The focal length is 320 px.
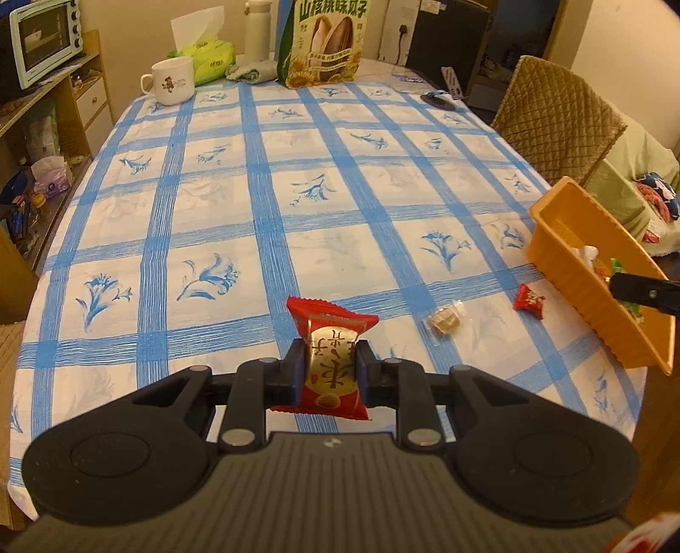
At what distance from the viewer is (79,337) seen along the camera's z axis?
0.687ft

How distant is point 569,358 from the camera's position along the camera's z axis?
25.4cm

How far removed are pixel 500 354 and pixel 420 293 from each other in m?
0.096

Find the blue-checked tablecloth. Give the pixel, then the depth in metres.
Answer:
(264,204), 0.335 metres

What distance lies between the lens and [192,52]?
51.5 cm

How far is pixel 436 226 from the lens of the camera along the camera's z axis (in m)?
0.348

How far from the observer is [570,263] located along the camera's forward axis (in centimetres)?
27.2

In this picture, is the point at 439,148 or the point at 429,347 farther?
the point at 439,148

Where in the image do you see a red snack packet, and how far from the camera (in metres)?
[330, 362], 0.136 metres

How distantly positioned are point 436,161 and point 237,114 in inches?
13.14

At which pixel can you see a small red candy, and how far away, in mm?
(528, 300), 279 mm

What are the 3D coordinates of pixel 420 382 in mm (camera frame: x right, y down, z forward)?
(26, 33, 85)

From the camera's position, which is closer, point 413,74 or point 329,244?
point 329,244

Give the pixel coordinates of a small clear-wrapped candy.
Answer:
(444, 320)

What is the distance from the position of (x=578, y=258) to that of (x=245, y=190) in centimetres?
37.4

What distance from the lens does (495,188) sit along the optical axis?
16.81 inches

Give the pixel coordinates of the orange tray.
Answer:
(595, 297)

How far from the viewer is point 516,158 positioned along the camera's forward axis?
51.3cm

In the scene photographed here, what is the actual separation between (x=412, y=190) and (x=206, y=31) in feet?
1.919

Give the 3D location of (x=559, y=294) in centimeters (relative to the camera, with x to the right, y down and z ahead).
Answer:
(27.3, 3.1, 30.8)

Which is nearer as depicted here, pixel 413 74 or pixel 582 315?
pixel 582 315

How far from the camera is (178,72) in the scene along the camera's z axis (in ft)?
1.468
